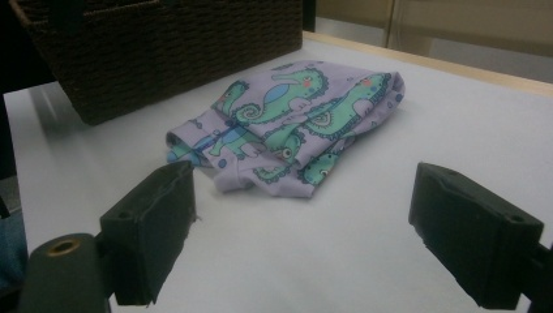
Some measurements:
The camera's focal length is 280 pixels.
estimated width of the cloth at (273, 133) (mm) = 195
